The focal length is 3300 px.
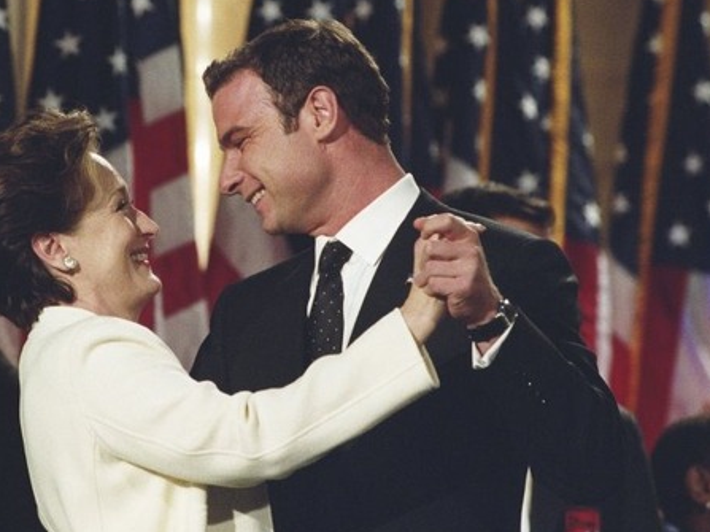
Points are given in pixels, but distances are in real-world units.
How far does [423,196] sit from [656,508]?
5.35ft

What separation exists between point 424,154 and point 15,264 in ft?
19.4

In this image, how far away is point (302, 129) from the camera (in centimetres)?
513

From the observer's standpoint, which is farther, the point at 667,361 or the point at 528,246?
the point at 667,361

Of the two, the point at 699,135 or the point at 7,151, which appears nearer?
the point at 7,151

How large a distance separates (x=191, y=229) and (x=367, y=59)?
4.96 m

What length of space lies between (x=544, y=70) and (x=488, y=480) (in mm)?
6869

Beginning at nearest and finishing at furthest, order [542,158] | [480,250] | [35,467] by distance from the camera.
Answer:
1. [480,250]
2. [35,467]
3. [542,158]

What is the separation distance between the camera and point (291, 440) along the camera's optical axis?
4.18 metres

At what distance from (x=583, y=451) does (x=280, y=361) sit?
69 centimetres

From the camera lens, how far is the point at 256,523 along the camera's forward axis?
4.58 m

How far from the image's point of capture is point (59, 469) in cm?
457

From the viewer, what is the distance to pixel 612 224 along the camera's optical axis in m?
11.9

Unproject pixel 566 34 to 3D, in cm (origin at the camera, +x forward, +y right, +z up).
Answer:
(1162, 74, 82)

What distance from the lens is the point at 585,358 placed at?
15.5 ft

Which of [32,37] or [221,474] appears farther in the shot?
[32,37]

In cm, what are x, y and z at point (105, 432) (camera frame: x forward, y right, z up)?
(440, -33, -22)

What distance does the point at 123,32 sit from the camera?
33.6ft

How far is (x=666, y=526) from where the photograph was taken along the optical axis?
8.11 metres

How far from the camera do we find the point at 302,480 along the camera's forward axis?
4814 mm

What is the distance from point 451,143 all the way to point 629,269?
1.07m

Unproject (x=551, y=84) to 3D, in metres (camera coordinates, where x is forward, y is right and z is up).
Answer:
(11.58, 0.69, 0.64)

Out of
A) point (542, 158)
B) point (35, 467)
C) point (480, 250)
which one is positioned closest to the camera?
point (480, 250)
